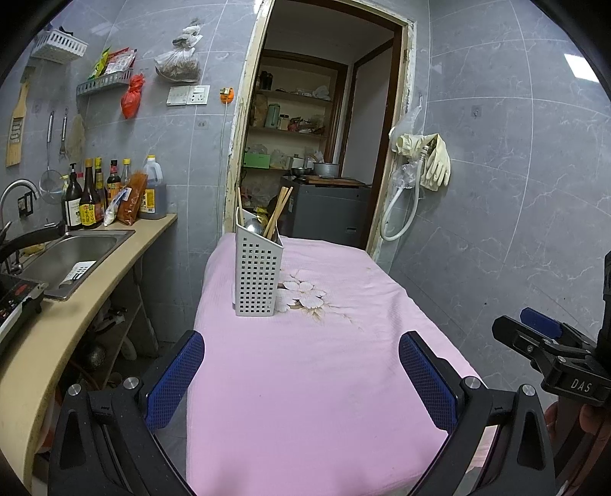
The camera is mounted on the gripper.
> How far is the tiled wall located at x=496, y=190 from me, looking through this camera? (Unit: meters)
0.558 m
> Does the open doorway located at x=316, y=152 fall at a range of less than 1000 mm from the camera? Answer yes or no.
no
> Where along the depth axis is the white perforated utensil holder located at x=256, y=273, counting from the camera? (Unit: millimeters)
371 mm
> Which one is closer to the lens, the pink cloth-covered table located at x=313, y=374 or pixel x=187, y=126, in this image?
the pink cloth-covered table located at x=313, y=374
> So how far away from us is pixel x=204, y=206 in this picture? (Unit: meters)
0.889 m
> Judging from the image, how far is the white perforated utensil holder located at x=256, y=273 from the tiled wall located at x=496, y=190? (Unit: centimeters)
79.8 cm
